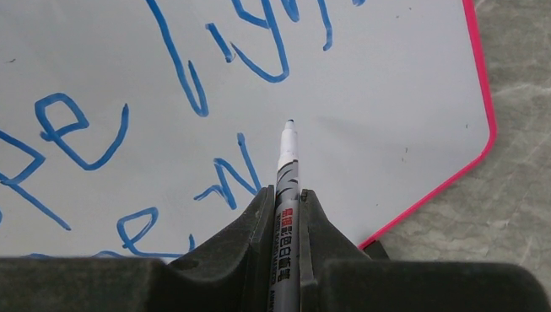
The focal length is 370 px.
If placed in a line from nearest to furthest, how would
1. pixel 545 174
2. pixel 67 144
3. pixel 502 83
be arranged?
1. pixel 67 144
2. pixel 545 174
3. pixel 502 83

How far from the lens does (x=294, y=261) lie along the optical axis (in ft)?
0.333

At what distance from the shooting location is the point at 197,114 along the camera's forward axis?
0.626ft

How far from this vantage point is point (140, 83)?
0.570 feet

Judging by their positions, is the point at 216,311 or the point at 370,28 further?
the point at 370,28

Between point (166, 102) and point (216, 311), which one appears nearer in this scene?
point (216, 311)

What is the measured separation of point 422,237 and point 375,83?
0.520ft

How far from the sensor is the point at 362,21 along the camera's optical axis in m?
0.192

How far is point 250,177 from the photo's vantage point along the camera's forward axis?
22.3 centimetres

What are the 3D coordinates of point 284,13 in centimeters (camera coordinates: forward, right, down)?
(17.7, 0.5, -6.9)

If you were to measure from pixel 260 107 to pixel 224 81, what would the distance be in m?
0.025

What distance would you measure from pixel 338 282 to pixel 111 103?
0.549ft

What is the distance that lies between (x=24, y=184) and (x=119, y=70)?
73 mm

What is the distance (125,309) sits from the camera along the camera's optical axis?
3.6cm

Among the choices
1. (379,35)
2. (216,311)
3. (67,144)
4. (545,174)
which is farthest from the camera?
(545,174)

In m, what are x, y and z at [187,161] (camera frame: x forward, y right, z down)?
(0.204, -0.047, 0.003)

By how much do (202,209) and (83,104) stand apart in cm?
8.8

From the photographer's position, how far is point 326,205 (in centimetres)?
25.5

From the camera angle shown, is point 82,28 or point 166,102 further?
point 166,102

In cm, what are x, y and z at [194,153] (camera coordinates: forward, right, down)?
(20.2, -4.4, -0.2)

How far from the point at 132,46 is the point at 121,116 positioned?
0.035 metres

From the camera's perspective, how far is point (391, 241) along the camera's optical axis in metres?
0.310

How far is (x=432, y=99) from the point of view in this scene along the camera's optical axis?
23.6cm
